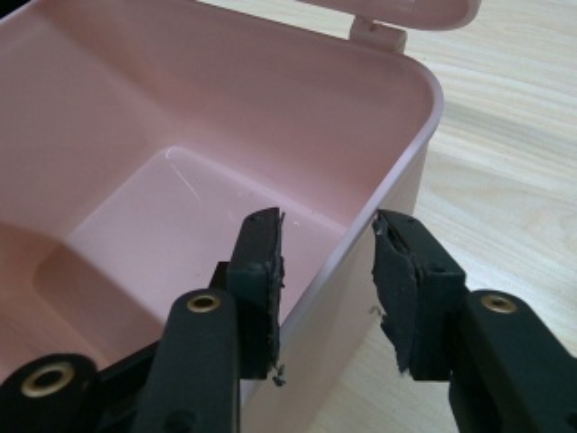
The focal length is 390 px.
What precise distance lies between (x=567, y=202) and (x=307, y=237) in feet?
0.52

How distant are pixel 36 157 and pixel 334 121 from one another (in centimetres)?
18.3

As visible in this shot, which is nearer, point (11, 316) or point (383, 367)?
point (383, 367)

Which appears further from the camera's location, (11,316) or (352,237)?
(11,316)

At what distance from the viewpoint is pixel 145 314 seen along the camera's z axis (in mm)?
238

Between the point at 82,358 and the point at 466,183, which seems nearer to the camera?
the point at 82,358

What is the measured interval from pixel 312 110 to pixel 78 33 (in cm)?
15.1

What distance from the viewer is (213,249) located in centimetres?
25.6

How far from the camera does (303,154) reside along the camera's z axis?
228mm

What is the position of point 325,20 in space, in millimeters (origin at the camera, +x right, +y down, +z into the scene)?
(36, -190, 379)

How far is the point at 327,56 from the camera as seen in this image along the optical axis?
0.16 meters

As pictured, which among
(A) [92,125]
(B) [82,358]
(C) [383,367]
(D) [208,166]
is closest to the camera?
(B) [82,358]

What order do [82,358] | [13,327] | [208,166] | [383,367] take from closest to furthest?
[82,358] → [383,367] → [13,327] → [208,166]

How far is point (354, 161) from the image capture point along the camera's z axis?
0.20 m

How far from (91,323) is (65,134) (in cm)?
11.9

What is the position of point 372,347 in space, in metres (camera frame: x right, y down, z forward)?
(0.044, 0.069, 0.207)

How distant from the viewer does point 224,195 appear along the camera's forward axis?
0.28 meters

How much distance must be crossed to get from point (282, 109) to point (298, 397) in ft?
0.46

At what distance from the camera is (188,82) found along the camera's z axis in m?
0.24

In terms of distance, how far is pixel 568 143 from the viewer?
0.846 ft

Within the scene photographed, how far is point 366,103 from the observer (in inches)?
6.49

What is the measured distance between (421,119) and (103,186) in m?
0.24

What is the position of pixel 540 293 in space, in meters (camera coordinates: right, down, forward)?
(0.136, 0.041, 0.208)
